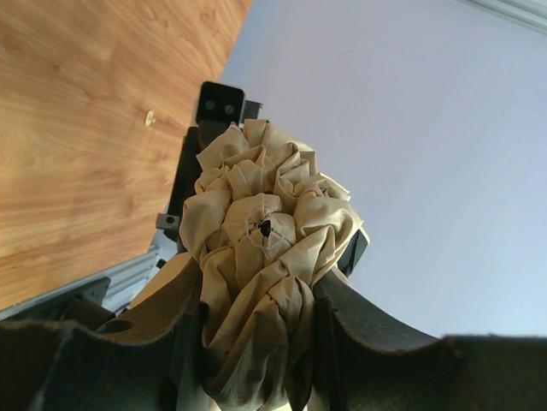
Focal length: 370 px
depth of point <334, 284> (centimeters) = 10
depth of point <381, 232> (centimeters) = 76
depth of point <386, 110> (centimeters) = 75
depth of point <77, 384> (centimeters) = 4
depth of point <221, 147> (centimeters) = 13
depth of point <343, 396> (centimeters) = 7
